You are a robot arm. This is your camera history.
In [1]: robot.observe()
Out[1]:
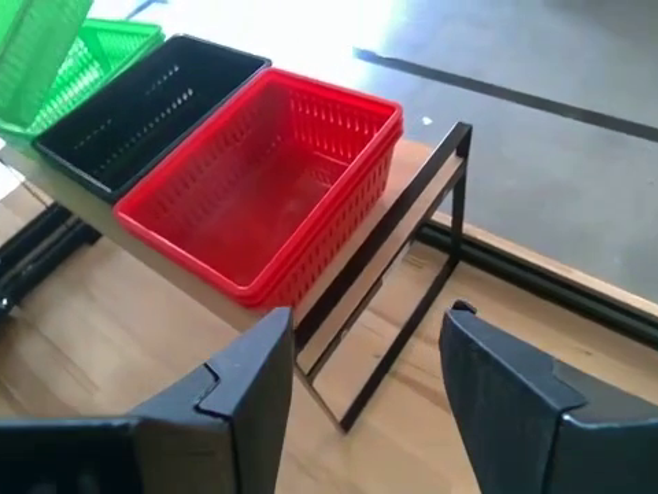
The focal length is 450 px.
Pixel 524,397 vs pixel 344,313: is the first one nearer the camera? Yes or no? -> yes
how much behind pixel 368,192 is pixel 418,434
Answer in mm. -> 82
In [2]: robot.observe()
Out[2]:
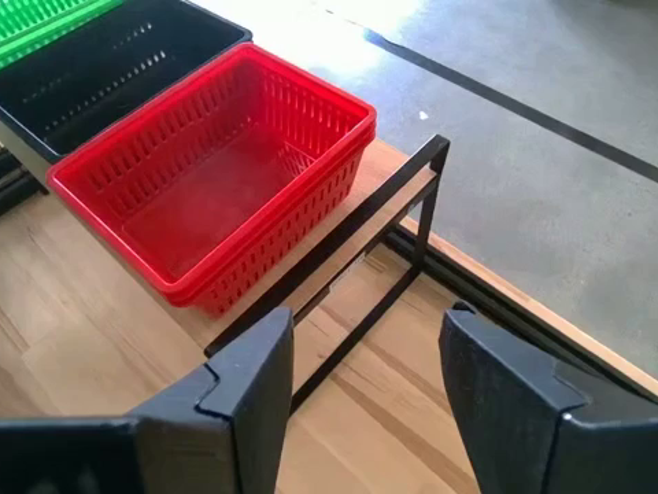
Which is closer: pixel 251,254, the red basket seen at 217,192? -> pixel 251,254
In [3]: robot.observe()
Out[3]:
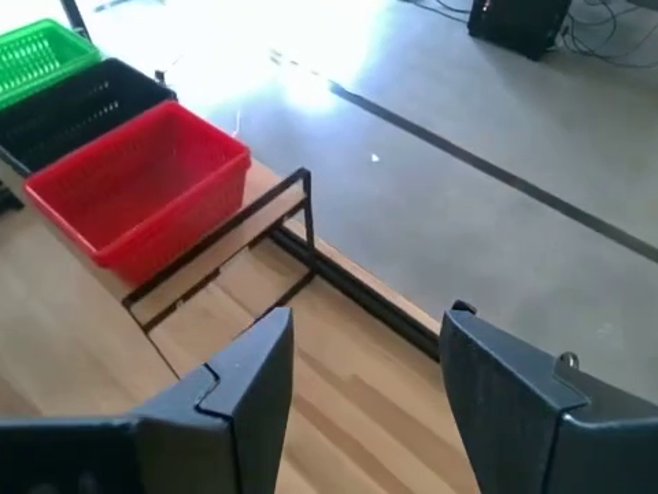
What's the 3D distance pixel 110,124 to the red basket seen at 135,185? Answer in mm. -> 122
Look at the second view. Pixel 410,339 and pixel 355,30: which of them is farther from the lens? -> pixel 355,30
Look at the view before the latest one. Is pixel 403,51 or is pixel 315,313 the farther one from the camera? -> pixel 403,51
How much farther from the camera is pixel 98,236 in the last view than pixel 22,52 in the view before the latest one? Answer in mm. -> 81
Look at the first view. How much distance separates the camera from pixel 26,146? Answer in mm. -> 375
